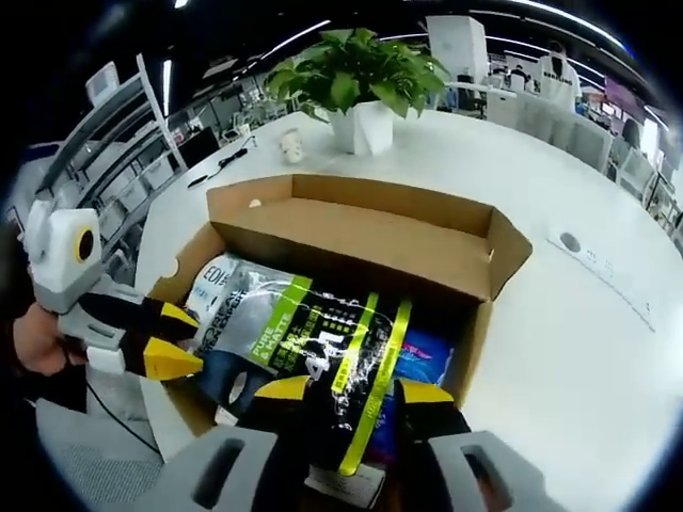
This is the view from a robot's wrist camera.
> Which one is deeper in the image, the surface at <544, 269> or the surface at <245, 108>?
1) the surface at <245, 108>
2) the surface at <544, 269>
1
> Does the surface at <490, 376> lie farther from the camera than the surface at <336, 221>?
1) No
2) Yes
1
> Could you estimate how far the surface at <391, 254> is from the camera?
1) 73 centimetres
2) 161 centimetres
3) 15 centimetres
4) 33 centimetres
3
> 30 centimetres — is the surface at <492, 426> closer than that to the camera?
1) No
2) Yes
2
> What is the distance between the camera and the surface at <237, 154>?
1) 73 centimetres
2) 46 centimetres
1
